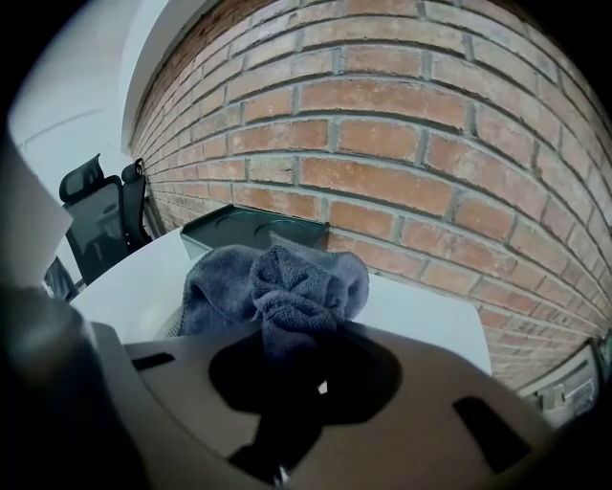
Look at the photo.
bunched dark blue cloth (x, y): 286,283
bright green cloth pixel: not in the image
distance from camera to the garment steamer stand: not found
